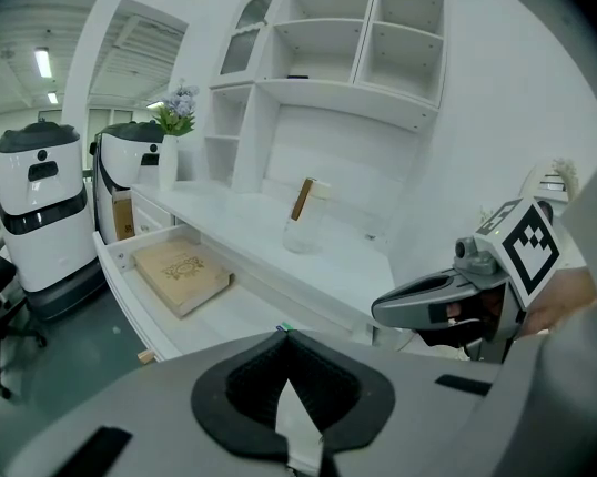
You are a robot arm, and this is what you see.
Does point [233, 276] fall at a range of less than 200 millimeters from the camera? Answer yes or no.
no
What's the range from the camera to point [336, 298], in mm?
271
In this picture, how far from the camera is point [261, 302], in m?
0.372
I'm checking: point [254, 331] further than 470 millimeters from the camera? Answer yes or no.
no
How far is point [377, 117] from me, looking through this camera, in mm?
633
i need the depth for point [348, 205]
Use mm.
820
